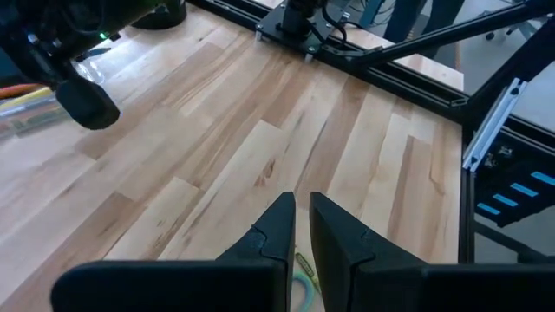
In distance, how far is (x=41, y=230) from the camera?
0.28 m

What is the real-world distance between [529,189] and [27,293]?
76.7 centimetres

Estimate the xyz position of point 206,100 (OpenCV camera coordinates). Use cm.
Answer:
(-11.0, -8.7, 42.4)

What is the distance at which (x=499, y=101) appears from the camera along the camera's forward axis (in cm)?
43.5

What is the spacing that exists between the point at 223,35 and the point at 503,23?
44.2 cm

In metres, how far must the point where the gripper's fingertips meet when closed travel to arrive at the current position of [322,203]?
0.02

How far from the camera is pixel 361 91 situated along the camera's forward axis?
0.51 m

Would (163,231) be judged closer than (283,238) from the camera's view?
No

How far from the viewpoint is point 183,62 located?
462mm

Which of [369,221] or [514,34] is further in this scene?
[514,34]

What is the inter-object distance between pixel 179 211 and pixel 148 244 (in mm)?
45

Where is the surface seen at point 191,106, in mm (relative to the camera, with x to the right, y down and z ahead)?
(-130, -77, 411)

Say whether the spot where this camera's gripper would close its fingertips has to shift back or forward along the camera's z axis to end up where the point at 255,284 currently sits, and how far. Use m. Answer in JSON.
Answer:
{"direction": "back", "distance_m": 0.074}

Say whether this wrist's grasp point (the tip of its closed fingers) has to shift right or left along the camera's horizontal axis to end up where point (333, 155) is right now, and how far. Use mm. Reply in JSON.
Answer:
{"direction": "right", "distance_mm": 68}

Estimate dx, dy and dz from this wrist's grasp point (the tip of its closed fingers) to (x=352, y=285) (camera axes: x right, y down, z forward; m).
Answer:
(0.006, 0.010, -0.047)

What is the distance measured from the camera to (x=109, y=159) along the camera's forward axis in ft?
1.10

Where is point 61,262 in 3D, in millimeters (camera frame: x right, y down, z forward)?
(-208, 99, 265)

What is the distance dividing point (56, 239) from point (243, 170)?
0.677 feet

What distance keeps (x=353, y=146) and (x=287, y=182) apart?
0.13m

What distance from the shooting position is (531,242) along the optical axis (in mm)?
1565

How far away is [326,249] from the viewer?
0.08m

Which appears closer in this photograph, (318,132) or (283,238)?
(283,238)

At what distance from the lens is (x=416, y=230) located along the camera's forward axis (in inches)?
14.33

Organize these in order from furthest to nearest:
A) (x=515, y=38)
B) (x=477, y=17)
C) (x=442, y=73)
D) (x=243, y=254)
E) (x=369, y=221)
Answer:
(x=515, y=38), (x=442, y=73), (x=477, y=17), (x=369, y=221), (x=243, y=254)

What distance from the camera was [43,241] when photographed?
10.70 inches

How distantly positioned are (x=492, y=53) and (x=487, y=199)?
10.005 feet

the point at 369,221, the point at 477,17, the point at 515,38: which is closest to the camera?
the point at 369,221
